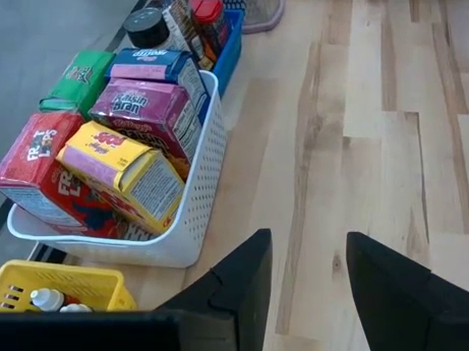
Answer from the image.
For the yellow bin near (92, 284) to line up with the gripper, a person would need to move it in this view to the right.
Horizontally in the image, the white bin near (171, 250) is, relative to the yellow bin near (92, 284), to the right.
